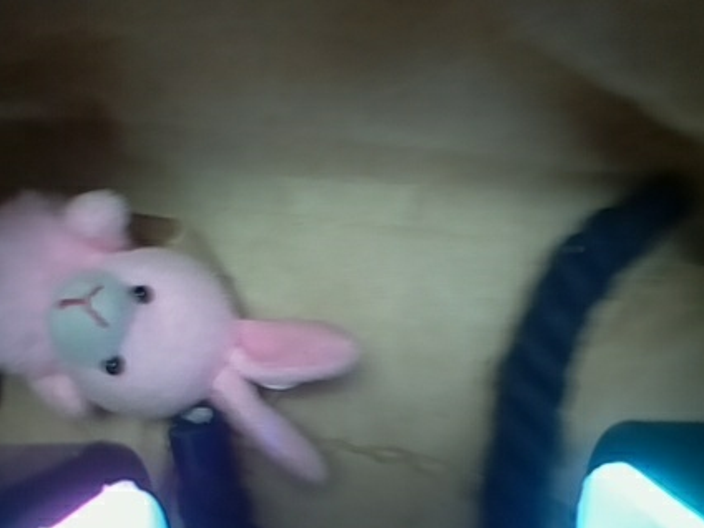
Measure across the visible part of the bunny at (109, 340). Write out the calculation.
True size ≈ 4.5 cm
Edges: (69, 415), (161, 248)
Size in pixels = √((161 − 69)² + (415 − 248)²) = 191 px
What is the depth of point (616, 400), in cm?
14.2
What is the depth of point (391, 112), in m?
0.138
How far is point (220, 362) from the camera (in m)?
0.122
